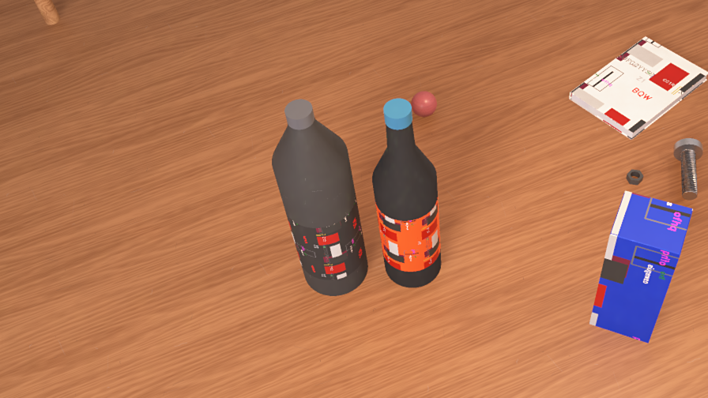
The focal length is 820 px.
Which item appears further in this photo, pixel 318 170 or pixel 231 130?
pixel 231 130

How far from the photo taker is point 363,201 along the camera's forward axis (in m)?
1.18

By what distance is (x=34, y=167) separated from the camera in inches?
51.18

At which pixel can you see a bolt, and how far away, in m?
(688, 159), 1.132 m

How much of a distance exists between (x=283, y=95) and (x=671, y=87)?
23.60 inches

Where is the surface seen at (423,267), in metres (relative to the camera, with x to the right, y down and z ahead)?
(0.088, 0.087, 1.052)

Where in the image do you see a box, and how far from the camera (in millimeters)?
(639, 264), 891 millimeters

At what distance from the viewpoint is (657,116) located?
1.22 m

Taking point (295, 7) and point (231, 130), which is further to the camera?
point (295, 7)

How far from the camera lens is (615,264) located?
908 millimetres

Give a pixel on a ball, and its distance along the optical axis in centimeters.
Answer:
(423, 103), 124.2 centimeters

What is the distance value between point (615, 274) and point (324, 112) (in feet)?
1.82

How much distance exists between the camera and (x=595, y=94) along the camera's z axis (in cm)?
124.1

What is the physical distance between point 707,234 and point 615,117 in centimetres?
22.3

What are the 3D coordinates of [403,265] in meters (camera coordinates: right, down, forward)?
(0.063, 0.085, 1.047)

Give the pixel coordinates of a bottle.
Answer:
[320,202]

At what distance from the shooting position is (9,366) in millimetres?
1082

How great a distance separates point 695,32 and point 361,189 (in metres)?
0.61

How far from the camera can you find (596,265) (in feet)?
3.53

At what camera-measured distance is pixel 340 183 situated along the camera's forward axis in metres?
0.93

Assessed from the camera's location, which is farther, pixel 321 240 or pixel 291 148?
pixel 321 240
